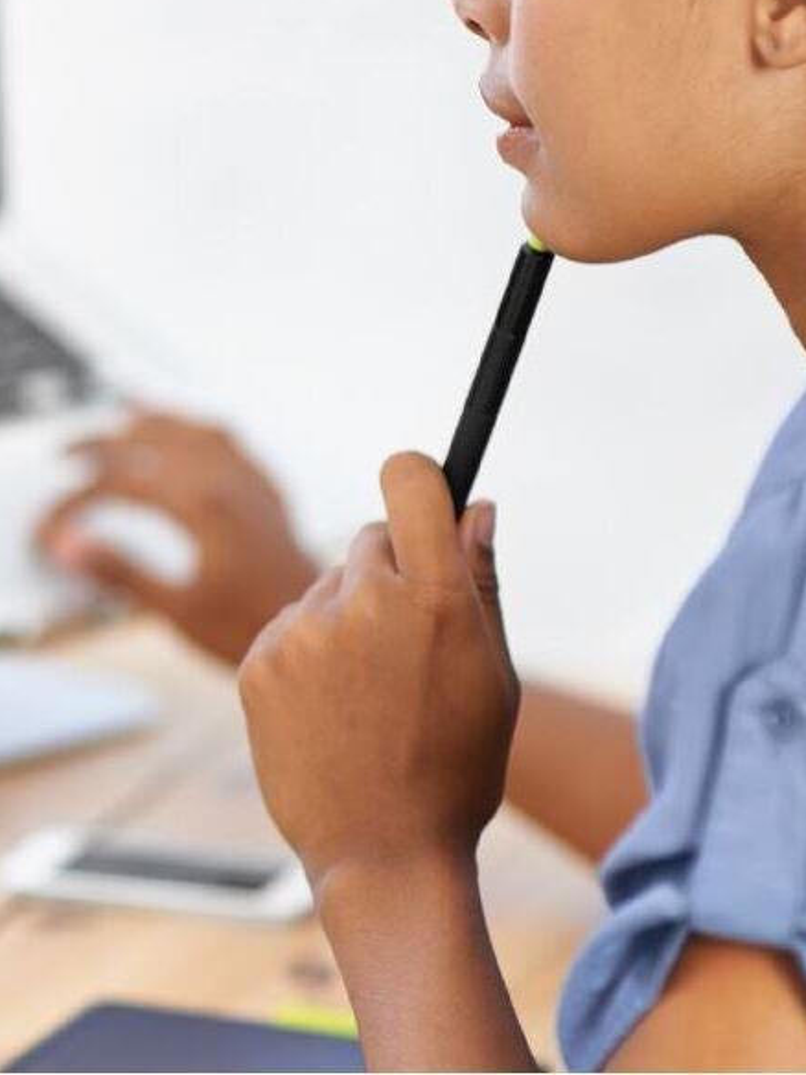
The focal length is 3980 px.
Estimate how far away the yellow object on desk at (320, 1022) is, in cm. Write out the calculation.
Edges: (277, 1017), (356, 1032)
Physical span ≈ 2.8 cm
Span in pixels = √((356 − 277)² + (1032 − 1017)²) = 80 px
Depth = focal length × physical span ÷ span in pixels = 3980 × 2.8 ÷ 80 = 139.3 cm
